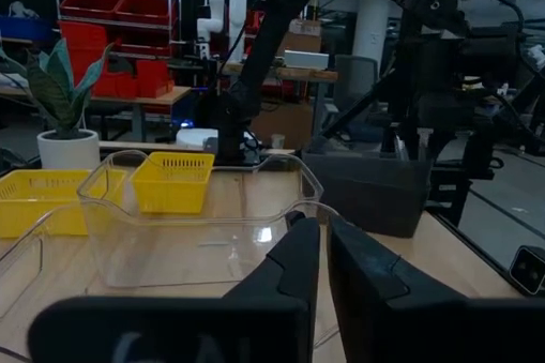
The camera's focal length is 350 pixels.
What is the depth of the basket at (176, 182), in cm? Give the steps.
Real size ≈ 11.2 cm
Edges: (132, 182), (207, 183)
Size in pixels = sqrt((207 - 132)^2 + (183 - 182)^2) = 75 px
Distance = focal length * real size / size in pixels = 350 * 11.2 / 75 = 52.3 cm
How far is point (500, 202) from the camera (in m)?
3.176
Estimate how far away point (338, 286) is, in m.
0.090
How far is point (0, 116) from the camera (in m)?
3.502
